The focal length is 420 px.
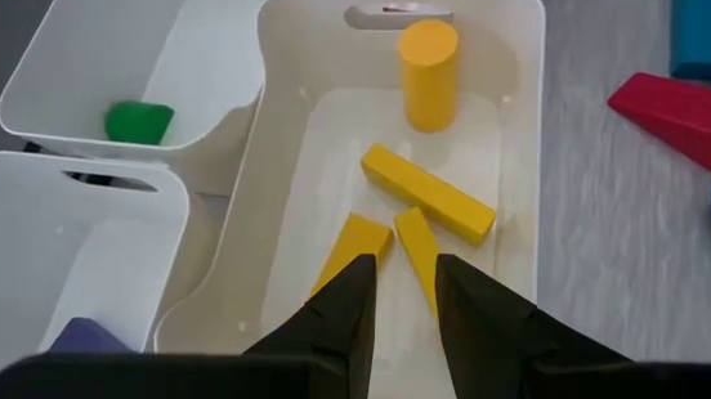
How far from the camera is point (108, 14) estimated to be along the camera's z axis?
28.1 centimetres

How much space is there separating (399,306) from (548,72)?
173 mm

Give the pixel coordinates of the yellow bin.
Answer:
[521, 135]

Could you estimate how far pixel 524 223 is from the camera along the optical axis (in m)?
0.166

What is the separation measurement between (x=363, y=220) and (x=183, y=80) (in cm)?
18.8

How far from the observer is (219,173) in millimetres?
205

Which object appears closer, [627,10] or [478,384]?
[478,384]

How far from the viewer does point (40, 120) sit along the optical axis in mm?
238

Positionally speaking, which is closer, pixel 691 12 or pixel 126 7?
pixel 691 12

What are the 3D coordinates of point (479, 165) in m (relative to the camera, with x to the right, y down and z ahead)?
(0.072, -0.020, 0.243)

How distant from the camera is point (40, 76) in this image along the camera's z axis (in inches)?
9.48

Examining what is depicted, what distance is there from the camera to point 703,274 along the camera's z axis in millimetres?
205

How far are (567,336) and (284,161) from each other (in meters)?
0.206

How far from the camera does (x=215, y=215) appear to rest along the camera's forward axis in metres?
0.199

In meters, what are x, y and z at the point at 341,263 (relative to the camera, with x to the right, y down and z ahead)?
(-0.007, 0.034, 0.220)

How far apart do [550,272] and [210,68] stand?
267 millimetres

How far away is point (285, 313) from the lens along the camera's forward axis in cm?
23.3

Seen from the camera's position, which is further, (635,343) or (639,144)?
(639,144)
